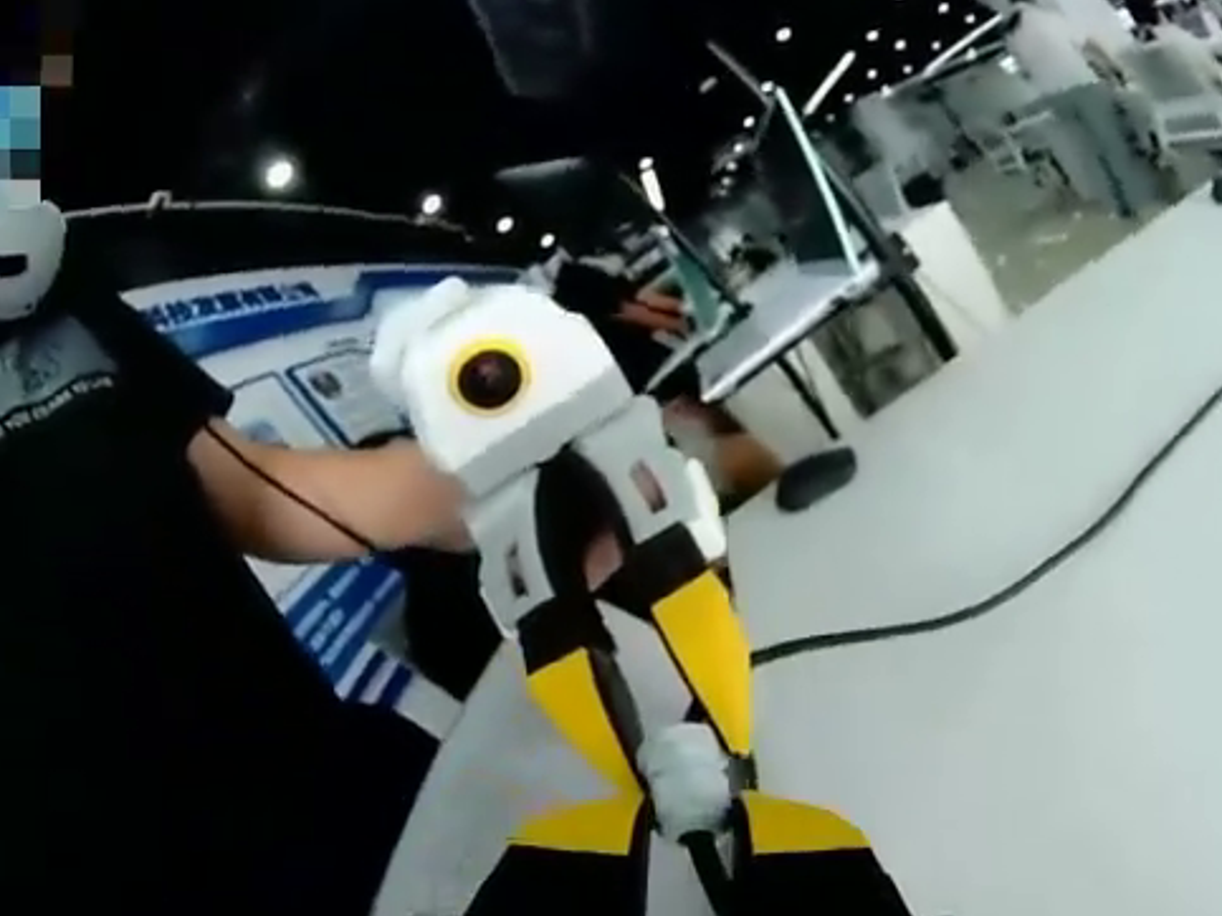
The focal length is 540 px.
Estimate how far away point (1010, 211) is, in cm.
320.7
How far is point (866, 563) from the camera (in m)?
0.411
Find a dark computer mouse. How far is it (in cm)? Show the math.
Location: (813, 476)
Endpoints: (777, 497), (856, 458)
Span in pixels = √((856 - 777)² + (497 - 458)²) = 88 px
Physical span ≈ 9.2 cm
Distance from the camera = focal length · physical span / span in pixels = 540 · 9.2 / 88 = 56.5 cm
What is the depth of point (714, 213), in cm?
439.1
